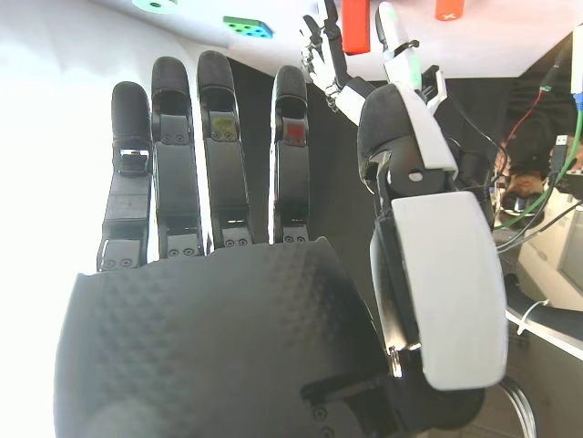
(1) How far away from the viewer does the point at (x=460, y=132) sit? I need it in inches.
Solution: That's 34.8 in.
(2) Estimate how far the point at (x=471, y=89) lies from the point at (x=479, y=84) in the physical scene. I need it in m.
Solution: Roughly 0.033 m in a straight line.
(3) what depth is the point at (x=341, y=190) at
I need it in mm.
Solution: It's 956 mm away.
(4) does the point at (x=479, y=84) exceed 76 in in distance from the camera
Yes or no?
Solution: no
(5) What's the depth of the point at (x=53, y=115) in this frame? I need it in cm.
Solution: Its depth is about 36.7 cm.
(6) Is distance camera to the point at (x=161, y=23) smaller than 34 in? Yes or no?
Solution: yes
